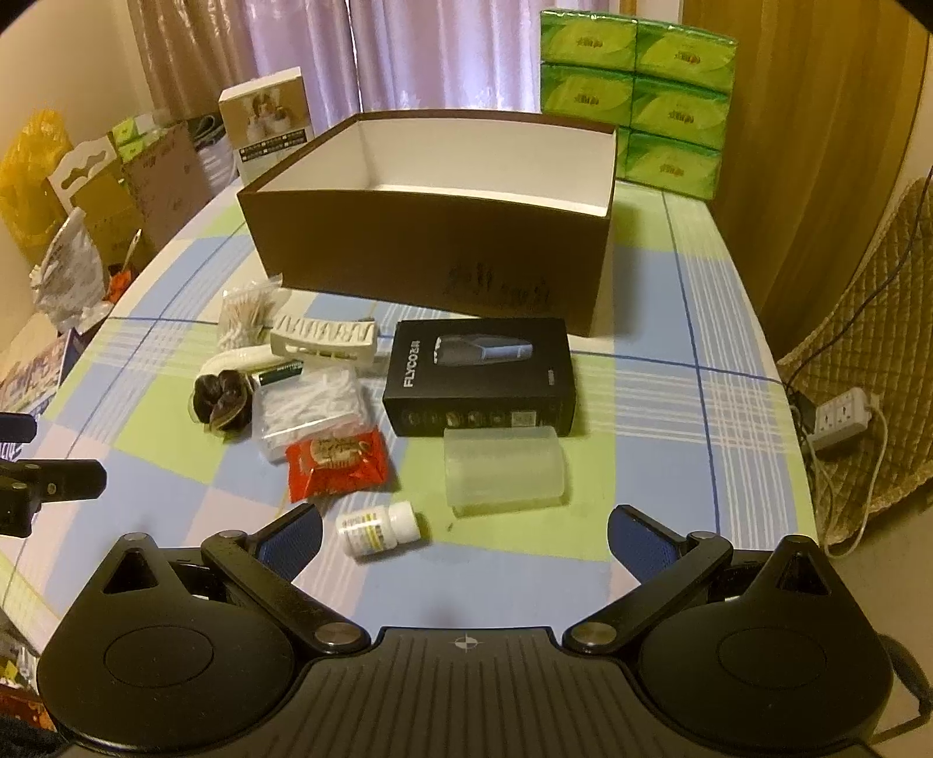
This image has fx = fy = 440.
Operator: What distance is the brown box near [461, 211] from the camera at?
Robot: I'd estimate 29.9 cm.
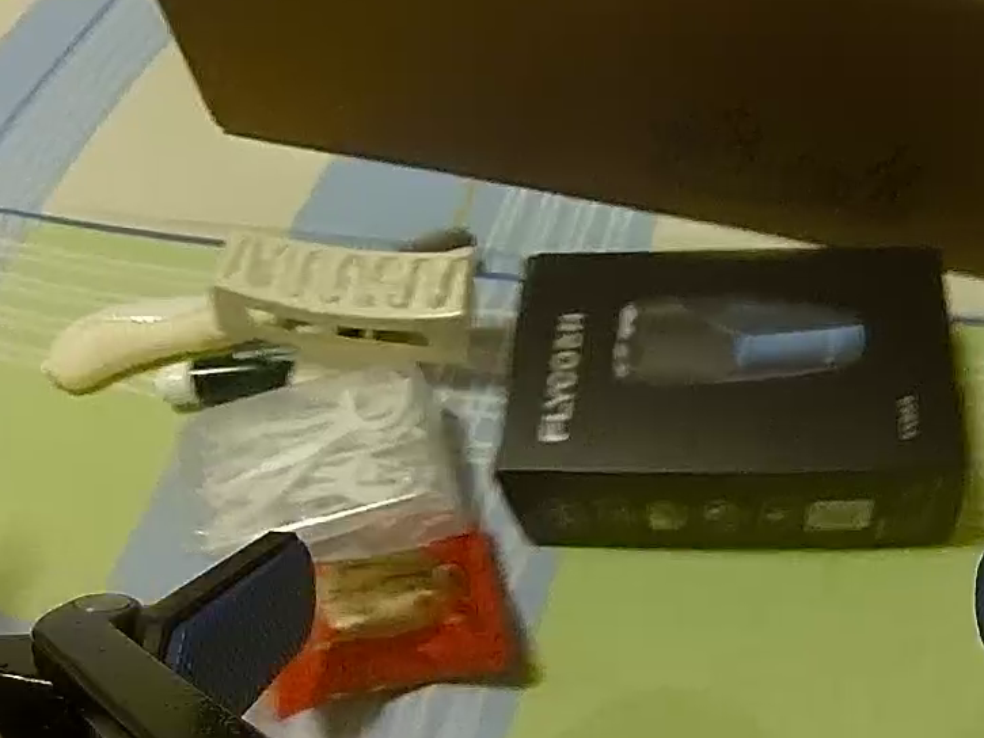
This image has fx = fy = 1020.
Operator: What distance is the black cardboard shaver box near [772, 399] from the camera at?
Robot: I'd estimate 26.9 cm.
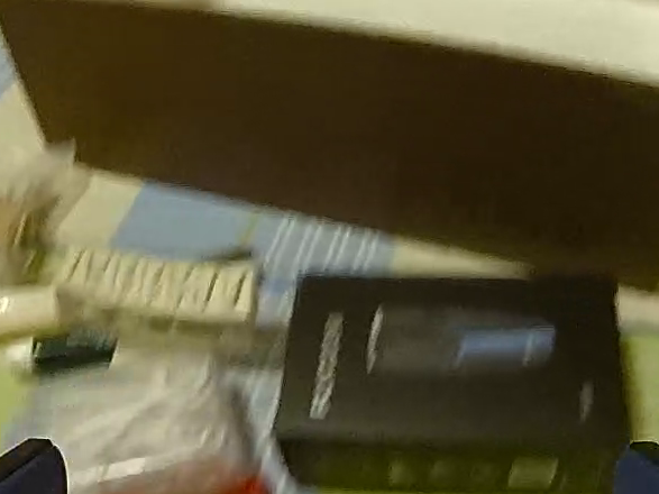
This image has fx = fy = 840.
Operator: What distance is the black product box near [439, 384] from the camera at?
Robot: I'd estimate 29.6 cm.
